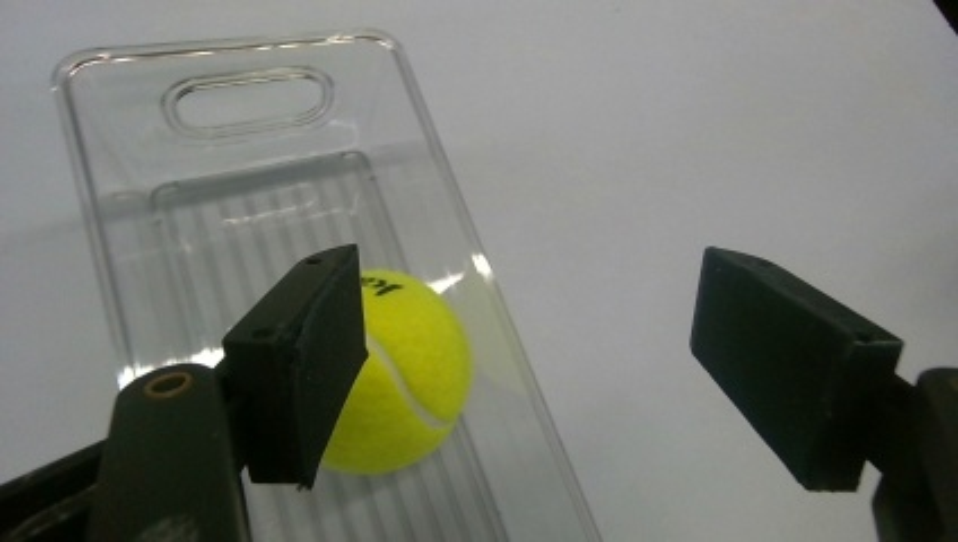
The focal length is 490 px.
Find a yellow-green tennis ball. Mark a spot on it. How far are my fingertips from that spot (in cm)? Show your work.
Where the fingertips would meet: pixel (522, 280), depth ≈ 11.2 cm
Yellow-green tennis ball: pixel (410, 389), depth ≈ 15.9 cm
Ahead = object depth - fingertip depth = 15.9 - 11.2 = 4.7 cm
Right of the fingertips ≈ -3.2 cm
Down from the fingertips ≈ 3.6 cm
Total distance = sqrt(ahead^2 + right^2 + down^2) = sqrt(4.7^2 + (-3.2)^2 + 3.6^2) = 6.7 cm
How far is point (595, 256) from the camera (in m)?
0.259
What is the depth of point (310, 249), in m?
0.217
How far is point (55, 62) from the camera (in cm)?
21.2
